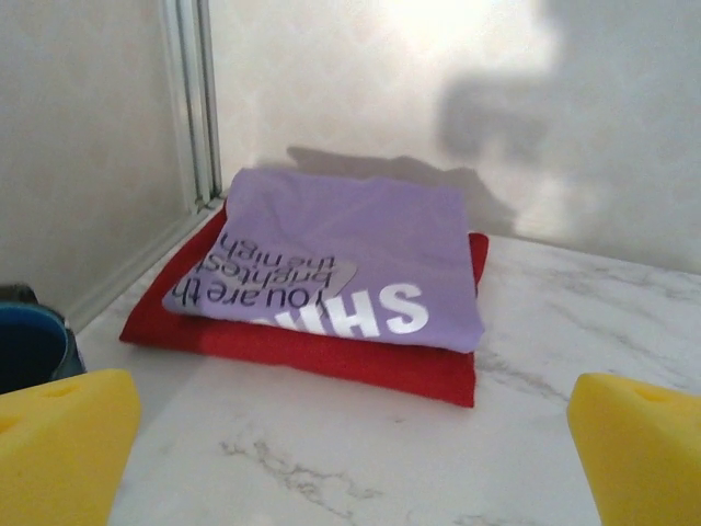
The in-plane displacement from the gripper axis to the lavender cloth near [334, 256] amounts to 1.5 centimetres left and 7.7 centimetres down.
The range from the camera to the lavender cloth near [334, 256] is 31.0 centimetres.
